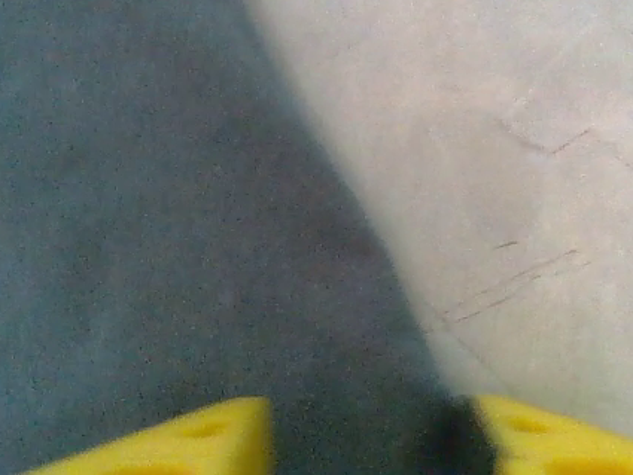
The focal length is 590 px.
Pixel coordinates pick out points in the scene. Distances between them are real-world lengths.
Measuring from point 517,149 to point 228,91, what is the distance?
4.7cm

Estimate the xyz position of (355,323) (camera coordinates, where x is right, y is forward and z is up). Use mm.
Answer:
(6, 92, -13)

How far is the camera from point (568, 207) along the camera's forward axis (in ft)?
0.294

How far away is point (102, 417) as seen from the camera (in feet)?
0.327

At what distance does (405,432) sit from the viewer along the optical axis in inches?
3.57

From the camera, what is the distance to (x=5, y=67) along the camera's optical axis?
4.09 inches

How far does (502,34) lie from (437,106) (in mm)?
15

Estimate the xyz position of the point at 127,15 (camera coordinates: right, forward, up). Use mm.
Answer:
(-31, 97, 37)

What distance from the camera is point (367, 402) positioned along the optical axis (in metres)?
0.091

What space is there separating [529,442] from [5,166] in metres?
0.095

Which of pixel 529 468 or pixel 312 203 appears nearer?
pixel 529 468

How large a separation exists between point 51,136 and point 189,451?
60 millimetres

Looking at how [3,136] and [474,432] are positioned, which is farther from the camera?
[3,136]

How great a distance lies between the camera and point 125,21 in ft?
0.320

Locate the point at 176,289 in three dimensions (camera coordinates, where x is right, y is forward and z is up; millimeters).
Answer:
(-23, 97, -8)

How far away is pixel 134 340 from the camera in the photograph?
0.099 m

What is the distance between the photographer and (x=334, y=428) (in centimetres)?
9.2

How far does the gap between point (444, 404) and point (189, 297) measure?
0.044 m

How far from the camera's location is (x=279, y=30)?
3.79 inches

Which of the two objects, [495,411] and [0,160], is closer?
[495,411]

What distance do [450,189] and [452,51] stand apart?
0.022 m
